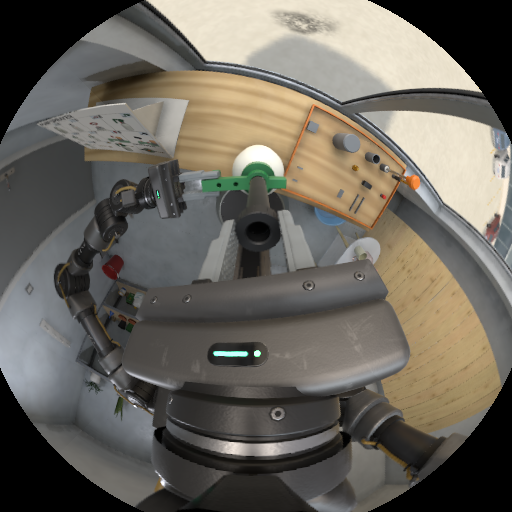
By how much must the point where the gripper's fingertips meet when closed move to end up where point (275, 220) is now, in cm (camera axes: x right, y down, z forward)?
(1.4, 0.0, -1.6)

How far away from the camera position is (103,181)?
113.6 cm

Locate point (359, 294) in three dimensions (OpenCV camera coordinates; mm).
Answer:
(36, 13, 50)

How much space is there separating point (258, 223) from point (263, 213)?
47 millimetres

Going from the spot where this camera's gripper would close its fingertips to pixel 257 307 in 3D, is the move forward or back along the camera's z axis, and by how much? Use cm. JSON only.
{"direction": "back", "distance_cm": 9.3}

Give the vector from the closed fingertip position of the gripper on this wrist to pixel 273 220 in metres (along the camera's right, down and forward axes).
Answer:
(0.012, 0.000, -0.016)

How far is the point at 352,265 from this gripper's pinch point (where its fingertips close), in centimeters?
10.2

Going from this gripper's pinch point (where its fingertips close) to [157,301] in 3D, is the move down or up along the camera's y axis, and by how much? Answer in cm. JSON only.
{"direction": "down", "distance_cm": 5.0}

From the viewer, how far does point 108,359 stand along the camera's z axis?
9.69 inches

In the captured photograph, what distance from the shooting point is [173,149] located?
400mm

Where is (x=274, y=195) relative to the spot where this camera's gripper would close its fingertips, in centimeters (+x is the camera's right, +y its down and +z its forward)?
(12.4, -38.2, 93.8)

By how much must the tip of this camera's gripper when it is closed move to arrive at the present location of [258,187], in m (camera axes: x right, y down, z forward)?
(0.001, -0.060, 0.054)

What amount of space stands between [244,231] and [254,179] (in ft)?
0.46

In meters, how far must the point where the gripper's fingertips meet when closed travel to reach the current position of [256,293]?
0.10

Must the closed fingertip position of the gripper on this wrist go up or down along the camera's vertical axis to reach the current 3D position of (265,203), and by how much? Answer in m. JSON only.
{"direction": "up", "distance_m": 0.025}

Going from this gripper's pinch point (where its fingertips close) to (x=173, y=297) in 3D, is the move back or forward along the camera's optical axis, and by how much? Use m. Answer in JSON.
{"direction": "back", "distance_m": 0.081}

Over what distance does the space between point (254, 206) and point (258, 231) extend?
1.23 inches

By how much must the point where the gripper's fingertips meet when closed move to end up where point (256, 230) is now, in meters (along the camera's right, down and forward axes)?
(-0.001, 0.003, 0.015)

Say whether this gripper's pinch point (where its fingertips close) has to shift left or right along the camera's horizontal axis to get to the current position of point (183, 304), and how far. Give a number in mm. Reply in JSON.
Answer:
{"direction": "left", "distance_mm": 32}

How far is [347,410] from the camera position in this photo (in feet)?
0.62
